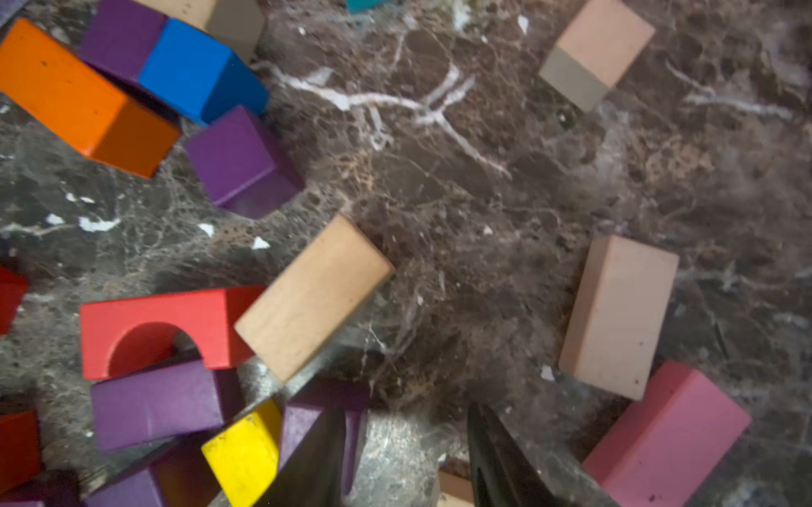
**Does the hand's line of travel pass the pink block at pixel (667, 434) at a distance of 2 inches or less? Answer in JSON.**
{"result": false}

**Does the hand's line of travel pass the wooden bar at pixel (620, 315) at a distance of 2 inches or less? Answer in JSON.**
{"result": false}

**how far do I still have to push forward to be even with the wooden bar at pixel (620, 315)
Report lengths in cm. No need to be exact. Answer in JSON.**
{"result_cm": 4}

